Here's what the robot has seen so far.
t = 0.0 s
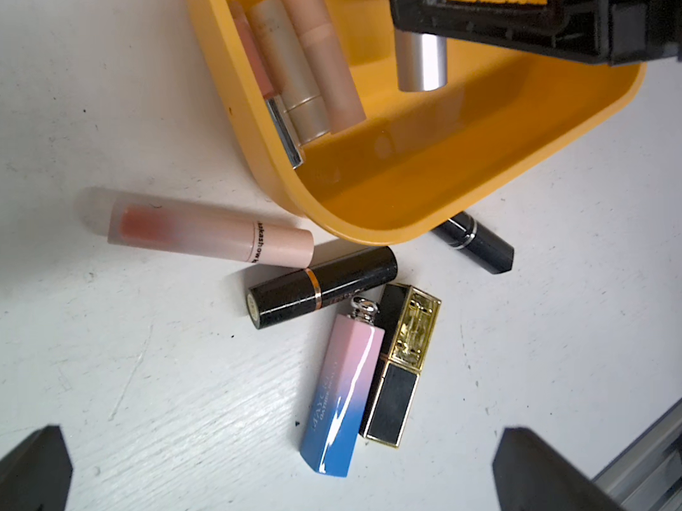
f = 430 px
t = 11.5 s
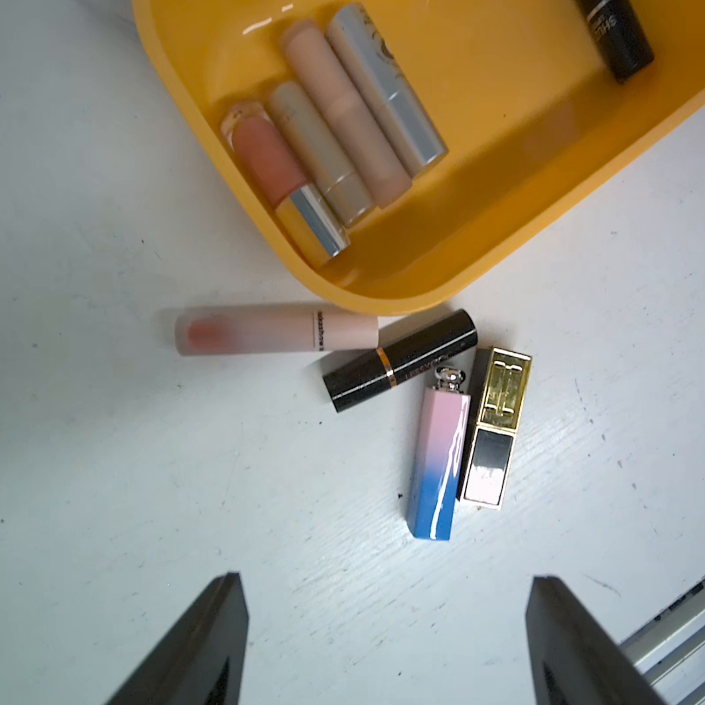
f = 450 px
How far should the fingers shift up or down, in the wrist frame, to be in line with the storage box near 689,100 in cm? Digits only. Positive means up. +9.0
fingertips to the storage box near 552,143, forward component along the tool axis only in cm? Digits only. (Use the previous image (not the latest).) 13.0
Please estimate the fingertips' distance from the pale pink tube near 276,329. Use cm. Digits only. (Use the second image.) 13.9
